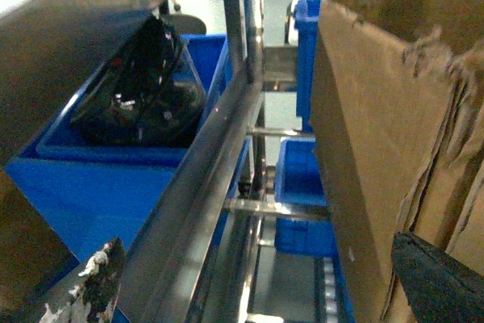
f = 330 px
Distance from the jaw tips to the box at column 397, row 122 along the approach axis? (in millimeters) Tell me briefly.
97 millimeters along the approach axis.
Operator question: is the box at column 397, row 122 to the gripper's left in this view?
no
